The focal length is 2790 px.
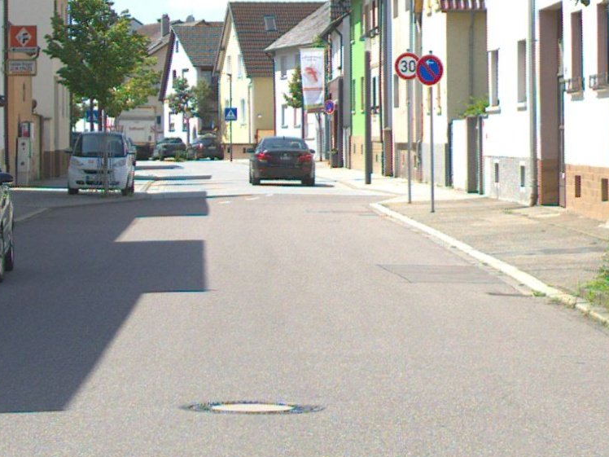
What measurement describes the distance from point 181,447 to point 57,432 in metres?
1.05

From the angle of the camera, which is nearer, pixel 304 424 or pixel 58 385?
pixel 304 424

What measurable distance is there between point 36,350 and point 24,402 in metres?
3.99

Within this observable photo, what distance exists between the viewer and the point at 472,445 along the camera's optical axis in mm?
13429

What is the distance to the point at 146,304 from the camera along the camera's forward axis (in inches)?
967

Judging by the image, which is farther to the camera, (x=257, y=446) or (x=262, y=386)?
(x=262, y=386)

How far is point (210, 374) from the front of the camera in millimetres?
17324

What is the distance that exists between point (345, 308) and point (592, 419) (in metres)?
9.47

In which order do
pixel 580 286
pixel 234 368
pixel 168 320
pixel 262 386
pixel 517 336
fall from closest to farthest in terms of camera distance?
1. pixel 262 386
2. pixel 234 368
3. pixel 517 336
4. pixel 168 320
5. pixel 580 286

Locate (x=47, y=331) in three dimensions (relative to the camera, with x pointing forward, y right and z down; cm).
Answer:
(2134, -196, 79)

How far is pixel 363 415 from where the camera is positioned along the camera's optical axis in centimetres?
1481

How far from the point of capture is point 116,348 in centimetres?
1955

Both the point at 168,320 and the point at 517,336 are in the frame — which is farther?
the point at 168,320

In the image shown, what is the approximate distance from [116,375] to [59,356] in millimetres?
1564

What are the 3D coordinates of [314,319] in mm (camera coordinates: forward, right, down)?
(22431, 80, 730)

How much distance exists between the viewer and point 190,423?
14.2 meters

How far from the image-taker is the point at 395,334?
21047mm

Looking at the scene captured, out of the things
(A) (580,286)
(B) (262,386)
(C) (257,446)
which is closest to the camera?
(C) (257,446)

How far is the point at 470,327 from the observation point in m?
22.0

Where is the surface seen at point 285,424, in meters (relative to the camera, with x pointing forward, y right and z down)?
(14.28, -0.10, 0.99)

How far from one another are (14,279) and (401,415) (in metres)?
14.7

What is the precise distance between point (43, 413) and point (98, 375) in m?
2.43

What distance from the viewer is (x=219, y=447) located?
13.1m
